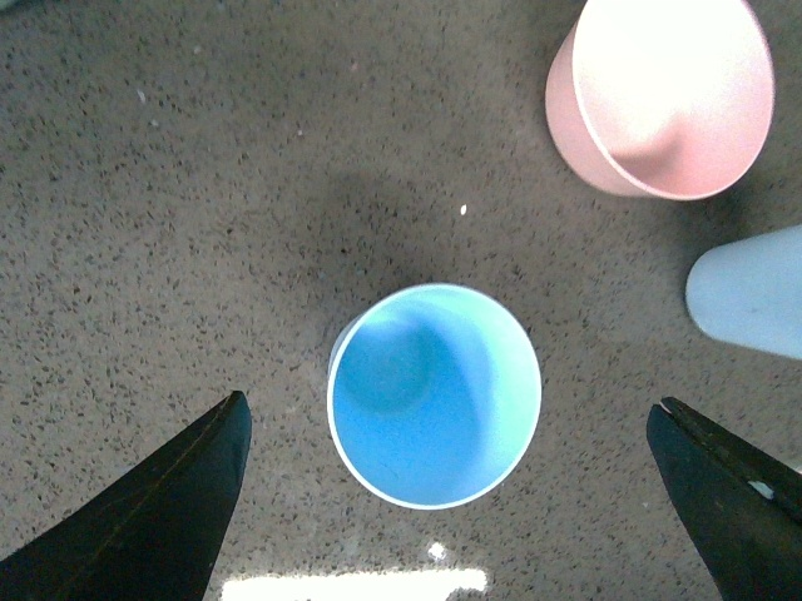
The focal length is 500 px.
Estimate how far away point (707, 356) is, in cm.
29.4
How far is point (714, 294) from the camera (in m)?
0.266
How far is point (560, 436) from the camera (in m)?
0.269
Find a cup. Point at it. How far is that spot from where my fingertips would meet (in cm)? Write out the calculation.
Where the fingertips would meet: pixel (444, 413), depth ~ 10.2 cm
Cup: pixel (661, 84), depth ~ 28.1 cm
Ahead = object depth - fingertip depth = 28.1 - 10.2 = 17.9 cm
Right of the fingertips ~ 13.9 cm
Down from the fingertips ~ -14.8 cm
Straight-line distance = sqrt(ahead**2 + right**2 + down**2) = sqrt(17.9**2 + 13.9**2 + (-14.8)**2) = 27.1 cm
